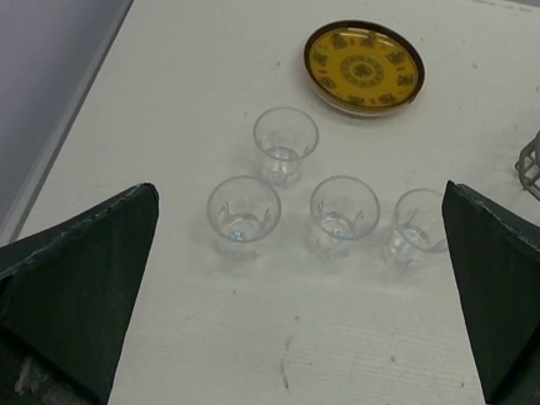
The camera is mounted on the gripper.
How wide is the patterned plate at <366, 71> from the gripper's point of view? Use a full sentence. The width across the patterned plate at <366, 71> works out to 149mm.
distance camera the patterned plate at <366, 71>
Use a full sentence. The range from the camera to the patterned plate at <366, 71> is 608mm.
